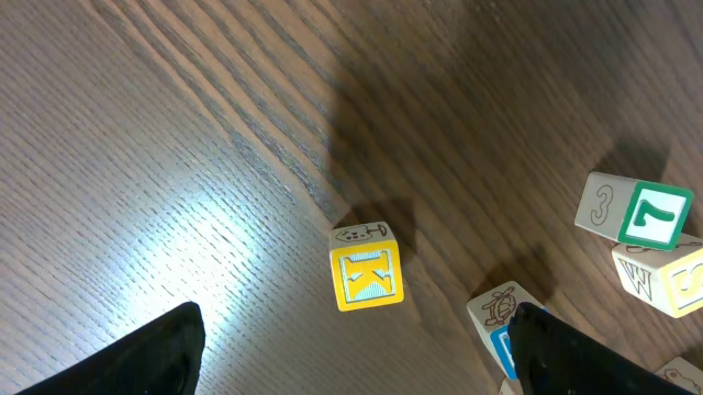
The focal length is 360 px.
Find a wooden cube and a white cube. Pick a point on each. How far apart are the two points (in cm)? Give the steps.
Wooden cube: pixel (365, 257), depth: about 15.4 cm
White cube: pixel (491, 307), depth: about 18.3 cm
Difference in the image plane: about 7.3 cm
Depth difference = 18.3 - 15.4 = 2.9 cm
Straight-line distance = sqrt(difference in the image plane^2 + depth difference^2) = sqrt(7.3^2 + 2.9^2) = 7.9 cm
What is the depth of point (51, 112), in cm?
16.1
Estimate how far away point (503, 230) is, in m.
0.19
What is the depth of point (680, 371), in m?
0.21
